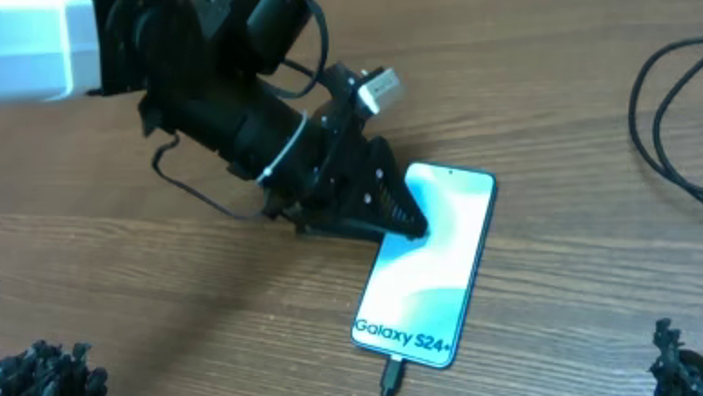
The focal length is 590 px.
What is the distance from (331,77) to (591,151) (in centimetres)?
21.2

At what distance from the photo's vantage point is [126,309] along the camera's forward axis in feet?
1.783

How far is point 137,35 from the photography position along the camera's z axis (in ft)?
1.027

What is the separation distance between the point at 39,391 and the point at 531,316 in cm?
36.4

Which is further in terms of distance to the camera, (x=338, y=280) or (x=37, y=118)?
(x=37, y=118)

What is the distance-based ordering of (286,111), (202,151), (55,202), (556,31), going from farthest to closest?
(55,202)
(202,151)
(556,31)
(286,111)

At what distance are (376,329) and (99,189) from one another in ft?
1.254

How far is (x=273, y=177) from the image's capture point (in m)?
0.393

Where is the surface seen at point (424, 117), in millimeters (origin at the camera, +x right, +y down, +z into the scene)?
(67, -75, 540)

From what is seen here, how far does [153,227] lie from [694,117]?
0.491 m

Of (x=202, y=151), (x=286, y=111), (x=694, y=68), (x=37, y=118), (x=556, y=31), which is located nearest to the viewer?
(x=286, y=111)

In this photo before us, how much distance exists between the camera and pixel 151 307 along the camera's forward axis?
0.534 m

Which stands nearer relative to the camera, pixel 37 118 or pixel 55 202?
pixel 55 202

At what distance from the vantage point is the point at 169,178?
0.619 m

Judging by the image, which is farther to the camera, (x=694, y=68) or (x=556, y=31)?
(x=556, y=31)

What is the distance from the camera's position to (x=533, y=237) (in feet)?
1.425

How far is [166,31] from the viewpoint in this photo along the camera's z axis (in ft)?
1.065

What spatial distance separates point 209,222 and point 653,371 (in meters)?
0.388

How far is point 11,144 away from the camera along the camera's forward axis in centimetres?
77.2

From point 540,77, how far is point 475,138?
0.085 m

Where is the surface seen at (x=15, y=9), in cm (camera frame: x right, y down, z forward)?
(-15.6, -8.7, 27.3)

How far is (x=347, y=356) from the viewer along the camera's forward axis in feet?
1.439

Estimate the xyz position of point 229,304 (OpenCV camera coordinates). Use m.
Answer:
(-0.101, 0.088, 0.505)
